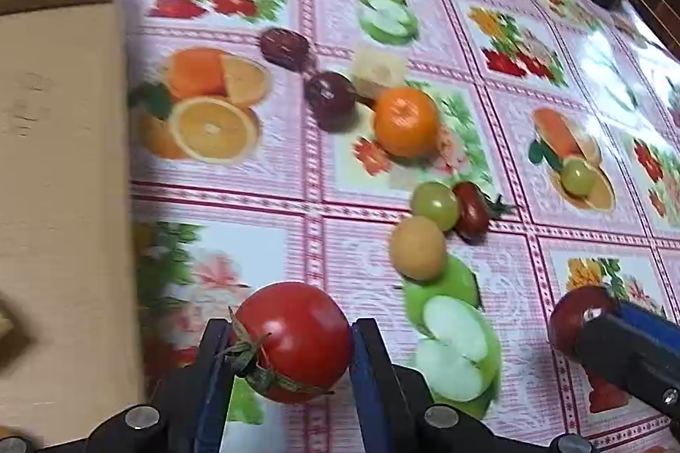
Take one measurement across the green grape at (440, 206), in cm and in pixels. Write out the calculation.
Real span: about 2.5 cm
Edge pixels: (413, 191), (458, 217)
Span in the image = sqrt((458 - 413)^2 + (217 - 191)^2) = 52 px
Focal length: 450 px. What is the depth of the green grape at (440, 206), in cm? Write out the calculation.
Depth = focal length * real span / span in the image = 450 * 2.5 / 52 = 21.6 cm
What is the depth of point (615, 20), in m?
0.433
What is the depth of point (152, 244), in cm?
18.6
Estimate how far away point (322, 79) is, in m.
0.227
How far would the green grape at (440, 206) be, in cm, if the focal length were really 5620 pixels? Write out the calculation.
Depth = focal length * real span / span in the image = 5620 * 2.5 / 52 = 270.2 cm
